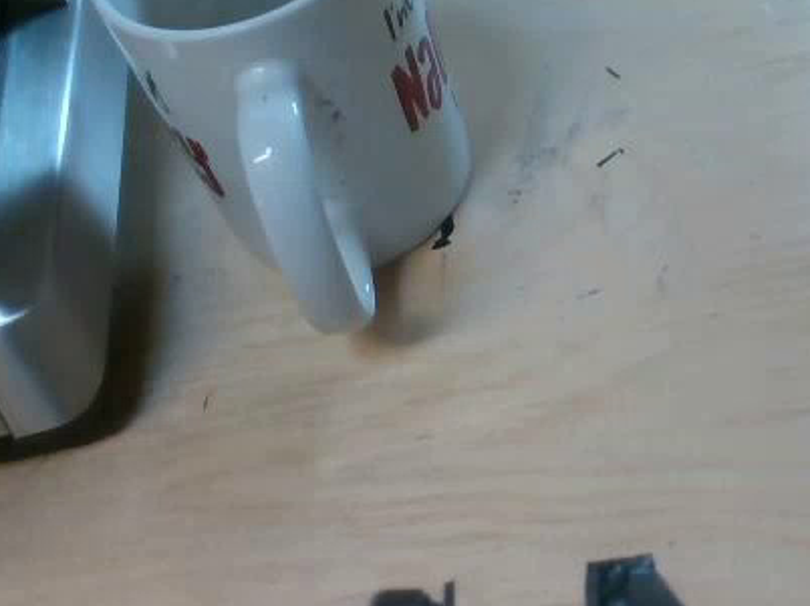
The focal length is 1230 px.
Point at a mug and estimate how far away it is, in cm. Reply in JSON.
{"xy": [264, 63], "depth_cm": 30.1}
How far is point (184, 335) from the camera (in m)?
0.372
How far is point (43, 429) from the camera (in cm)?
33.9
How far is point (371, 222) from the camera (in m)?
0.353
